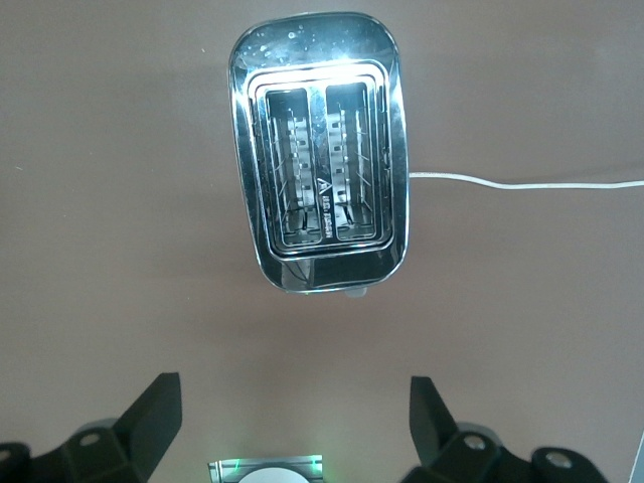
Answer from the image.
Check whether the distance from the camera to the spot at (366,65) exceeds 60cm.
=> no
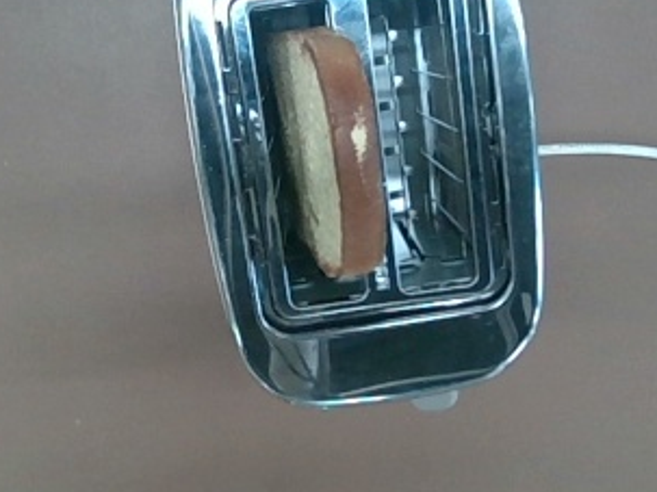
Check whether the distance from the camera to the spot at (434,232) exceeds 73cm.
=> no
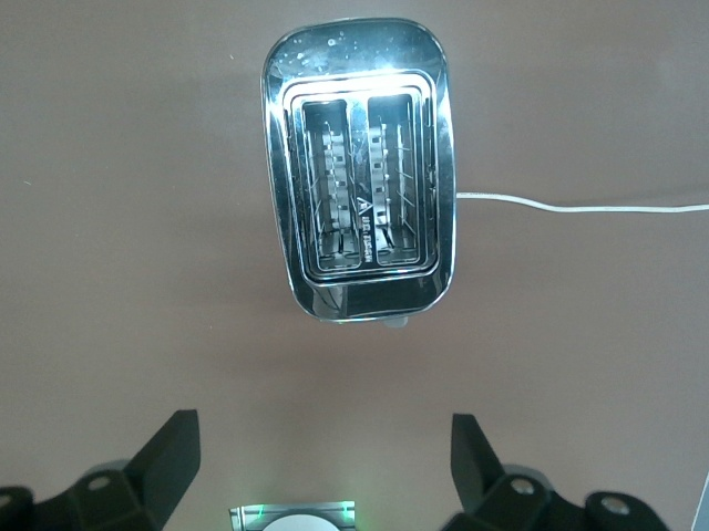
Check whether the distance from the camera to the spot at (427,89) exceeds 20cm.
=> yes
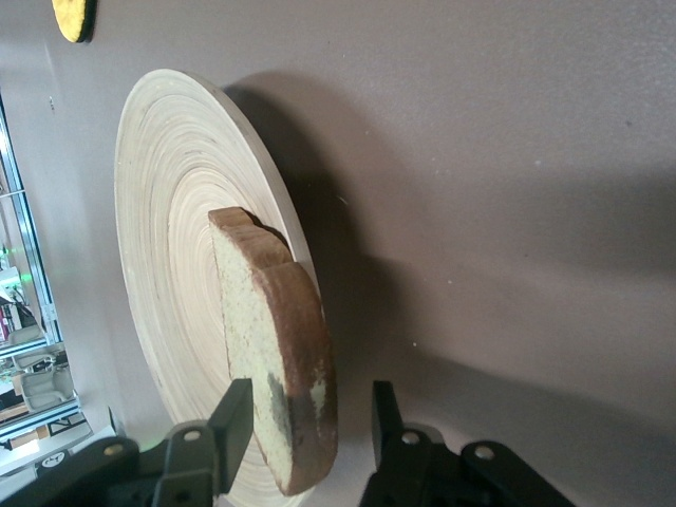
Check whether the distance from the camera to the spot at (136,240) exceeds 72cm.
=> no
